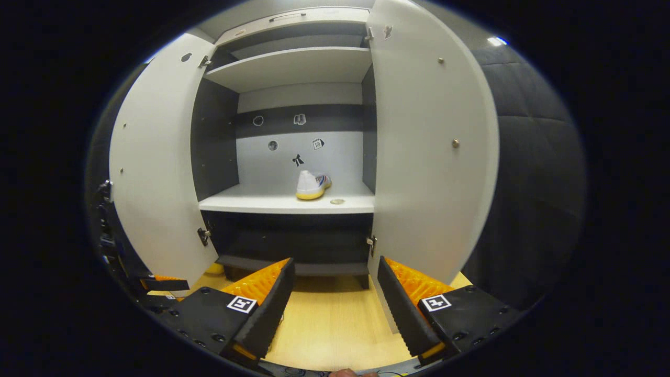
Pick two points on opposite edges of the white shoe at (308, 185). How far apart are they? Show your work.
True size ≈ 6.6 cm
Edge pixels: (297, 183), (325, 189)
Apparent size = √((325 − 297)² + (189 − 183)²) = 29 px
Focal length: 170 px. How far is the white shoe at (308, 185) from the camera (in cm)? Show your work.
Depth = focal length × true size ÷ apparent size = 170 × 6.6 ÷ 29 = 38.7 cm
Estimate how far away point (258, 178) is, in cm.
61.1
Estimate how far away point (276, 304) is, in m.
0.080
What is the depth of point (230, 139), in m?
0.507
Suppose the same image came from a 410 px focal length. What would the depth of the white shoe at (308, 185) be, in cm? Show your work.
Depth = focal length × true size ÷ apparent size = 410 × 6.6 ÷ 29 = 93.3 cm
